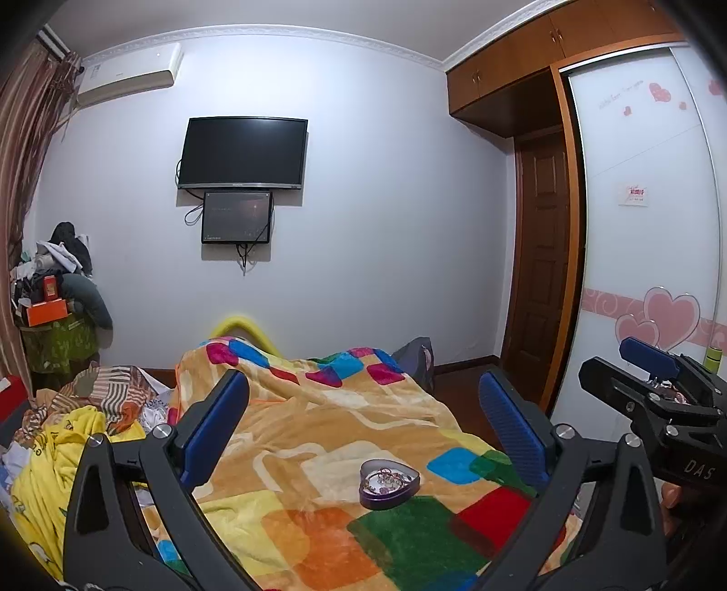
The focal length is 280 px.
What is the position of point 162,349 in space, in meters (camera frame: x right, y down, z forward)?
(-1.245, 0.345, 1.373)

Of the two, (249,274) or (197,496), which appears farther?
(249,274)

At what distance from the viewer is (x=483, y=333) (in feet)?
7.372

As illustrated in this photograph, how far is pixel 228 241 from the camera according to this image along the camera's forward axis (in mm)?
1377

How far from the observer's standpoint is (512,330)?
2127 mm

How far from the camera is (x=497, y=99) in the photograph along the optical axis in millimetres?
1370

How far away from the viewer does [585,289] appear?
3.247 ft

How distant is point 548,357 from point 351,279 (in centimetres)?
156.0

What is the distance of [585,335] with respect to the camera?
978mm

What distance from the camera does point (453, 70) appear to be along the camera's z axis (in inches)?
63.56

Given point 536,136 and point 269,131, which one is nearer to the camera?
point 269,131

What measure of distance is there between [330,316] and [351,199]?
732mm

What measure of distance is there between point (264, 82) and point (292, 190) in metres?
0.784

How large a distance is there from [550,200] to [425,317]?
52.59 inches

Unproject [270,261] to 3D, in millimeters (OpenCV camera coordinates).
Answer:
(-543, -186, 1547)

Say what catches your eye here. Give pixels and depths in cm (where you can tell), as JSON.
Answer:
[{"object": "wardrobe", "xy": [645, 227]}, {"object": "purple heart-shaped box", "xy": [389, 483], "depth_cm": 37.4}, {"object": "TV", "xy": [243, 152], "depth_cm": 131.6}, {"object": "colourful blanket", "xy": [318, 437], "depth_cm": 49.6}]

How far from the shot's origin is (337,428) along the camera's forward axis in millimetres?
527

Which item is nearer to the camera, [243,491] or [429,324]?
[243,491]
